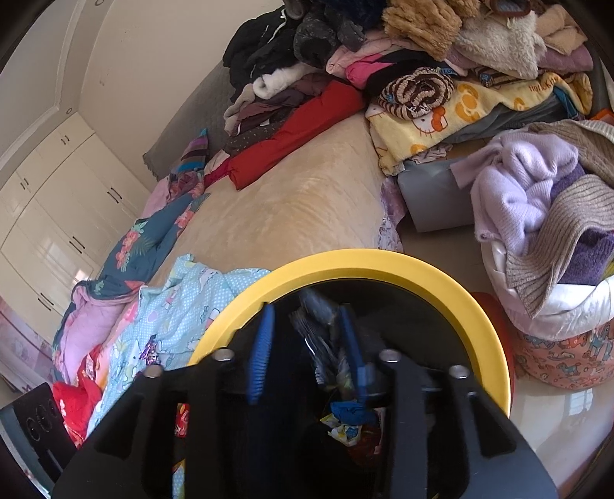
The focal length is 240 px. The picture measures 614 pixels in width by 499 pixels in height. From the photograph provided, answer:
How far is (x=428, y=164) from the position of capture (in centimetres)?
57.0

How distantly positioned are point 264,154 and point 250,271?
461 millimetres

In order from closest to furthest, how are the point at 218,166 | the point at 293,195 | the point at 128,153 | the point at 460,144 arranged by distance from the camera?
the point at 293,195 < the point at 460,144 < the point at 218,166 < the point at 128,153

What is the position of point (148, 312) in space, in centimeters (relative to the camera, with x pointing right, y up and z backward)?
(-39.4, -15.5, -47.7)

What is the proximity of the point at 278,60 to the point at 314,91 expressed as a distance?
176 mm

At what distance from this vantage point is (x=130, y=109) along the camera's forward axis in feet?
5.239

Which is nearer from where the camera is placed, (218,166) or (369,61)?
(369,61)

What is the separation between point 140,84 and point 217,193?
172.3 cm

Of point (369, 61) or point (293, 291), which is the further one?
point (369, 61)

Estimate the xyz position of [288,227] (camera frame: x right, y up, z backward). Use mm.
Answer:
(-32, 39, -414)

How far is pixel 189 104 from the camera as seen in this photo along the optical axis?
1340 mm

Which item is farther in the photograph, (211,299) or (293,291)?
(211,299)

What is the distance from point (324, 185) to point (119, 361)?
69.9cm

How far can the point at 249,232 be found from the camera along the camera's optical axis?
18.58 inches

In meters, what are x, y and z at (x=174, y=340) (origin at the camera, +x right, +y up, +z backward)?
(-0.241, -0.165, -0.358)

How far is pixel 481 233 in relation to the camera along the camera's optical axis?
0.289m

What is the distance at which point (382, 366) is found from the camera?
2.82 inches

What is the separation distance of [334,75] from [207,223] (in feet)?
2.125

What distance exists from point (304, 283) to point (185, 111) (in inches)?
71.34

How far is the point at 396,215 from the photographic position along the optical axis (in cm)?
72.2

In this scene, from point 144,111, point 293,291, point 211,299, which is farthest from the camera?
point 144,111

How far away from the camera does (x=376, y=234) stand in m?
0.576

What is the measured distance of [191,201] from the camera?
1.108 metres
